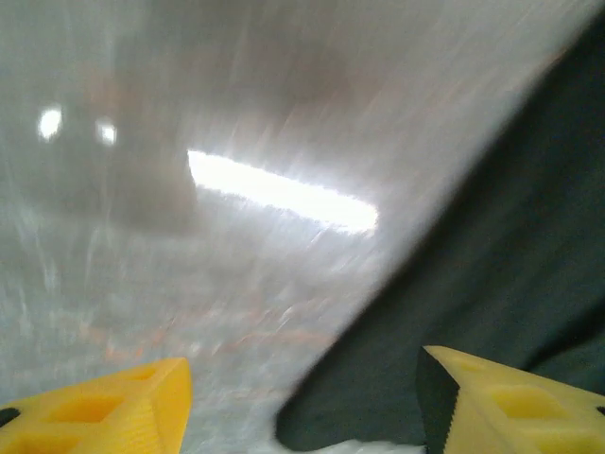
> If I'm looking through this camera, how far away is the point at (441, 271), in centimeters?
approx. 14.4 cm
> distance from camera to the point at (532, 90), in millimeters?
approx. 107 mm
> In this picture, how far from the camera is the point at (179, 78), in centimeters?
approx. 8.9 cm
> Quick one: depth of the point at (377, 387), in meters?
approx. 0.188 m
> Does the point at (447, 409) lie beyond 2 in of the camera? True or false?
true
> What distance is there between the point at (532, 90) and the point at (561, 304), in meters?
approx. 0.115 m
